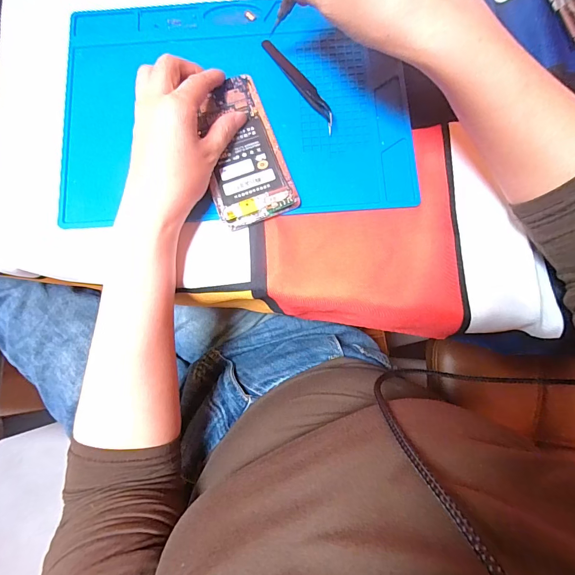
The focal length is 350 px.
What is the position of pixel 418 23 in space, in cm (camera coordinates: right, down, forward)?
(7.8, -15.7, 20.9)

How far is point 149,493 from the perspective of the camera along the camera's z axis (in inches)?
10.12

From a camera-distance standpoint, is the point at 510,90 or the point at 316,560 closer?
the point at 316,560

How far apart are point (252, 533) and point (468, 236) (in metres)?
0.273

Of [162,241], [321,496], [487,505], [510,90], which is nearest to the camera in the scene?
[487,505]

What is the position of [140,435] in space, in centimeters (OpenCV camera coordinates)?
(-11.3, 11.3, 27.1)

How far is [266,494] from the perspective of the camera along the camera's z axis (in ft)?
0.662

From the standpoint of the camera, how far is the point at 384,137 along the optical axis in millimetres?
322

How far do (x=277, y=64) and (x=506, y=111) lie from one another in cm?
21.4

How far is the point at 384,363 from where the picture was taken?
44.6 centimetres

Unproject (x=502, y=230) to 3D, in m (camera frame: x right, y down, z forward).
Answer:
(0.185, -0.049, 0.303)

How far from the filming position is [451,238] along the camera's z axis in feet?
0.994

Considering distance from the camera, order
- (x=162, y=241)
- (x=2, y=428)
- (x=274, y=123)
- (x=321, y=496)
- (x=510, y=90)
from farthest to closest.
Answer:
(x=2, y=428)
(x=274, y=123)
(x=162, y=241)
(x=510, y=90)
(x=321, y=496)

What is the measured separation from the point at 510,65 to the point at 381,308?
0.183 meters

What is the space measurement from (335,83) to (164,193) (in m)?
0.194

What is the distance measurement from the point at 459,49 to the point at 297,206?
0.154 metres

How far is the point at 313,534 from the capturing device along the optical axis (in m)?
0.175

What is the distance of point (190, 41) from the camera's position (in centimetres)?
34.2

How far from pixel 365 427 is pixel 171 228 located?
200 millimetres

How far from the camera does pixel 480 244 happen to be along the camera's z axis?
0.302 metres

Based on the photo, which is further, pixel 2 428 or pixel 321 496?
pixel 2 428

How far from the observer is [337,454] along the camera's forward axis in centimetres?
20.6

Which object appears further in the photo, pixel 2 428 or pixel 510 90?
pixel 2 428
